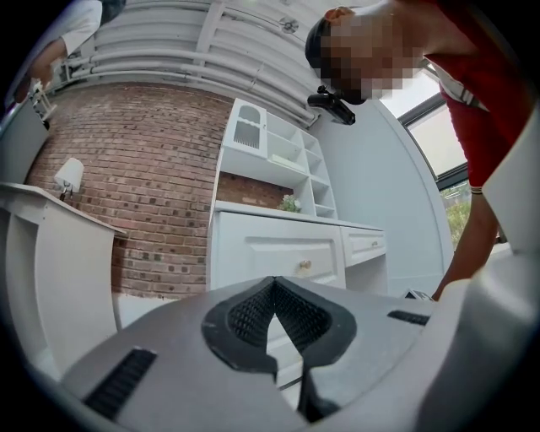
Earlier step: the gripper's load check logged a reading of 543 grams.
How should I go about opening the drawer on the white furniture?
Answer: Pull its handle gently and straight out.
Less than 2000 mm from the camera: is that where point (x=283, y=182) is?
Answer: yes
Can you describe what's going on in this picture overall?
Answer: A wide fisheye view looks up from a gripper with dark, textured fingers into a room with pale furniture and exposed pipes overhead. A person in a red top with a blurred face leans in on the right, with a device strapped to their head. Part of another person shows at the upper left.
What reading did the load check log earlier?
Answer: The load check logged 543 grams.
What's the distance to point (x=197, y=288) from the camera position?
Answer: 675 mm
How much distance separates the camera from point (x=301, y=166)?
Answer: 1005 mm
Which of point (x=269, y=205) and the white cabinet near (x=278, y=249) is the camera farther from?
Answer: point (x=269, y=205)
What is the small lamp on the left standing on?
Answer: The lamp is standing on a white piece of furniture.
